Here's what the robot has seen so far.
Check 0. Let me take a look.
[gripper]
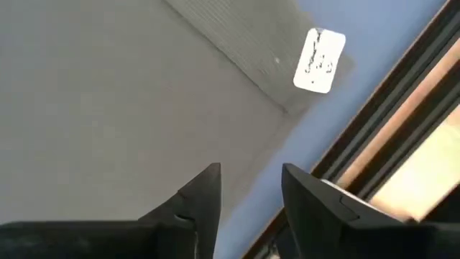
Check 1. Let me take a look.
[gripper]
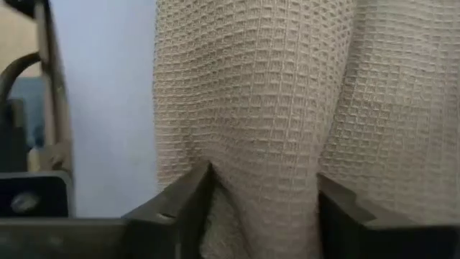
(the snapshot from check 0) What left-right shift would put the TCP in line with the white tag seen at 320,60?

3.1 in to the right, roughly.

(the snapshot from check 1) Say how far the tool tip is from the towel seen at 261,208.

Looks like 1.2 in.

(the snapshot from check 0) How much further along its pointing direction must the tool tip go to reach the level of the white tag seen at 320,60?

Around 5.7 in to go.

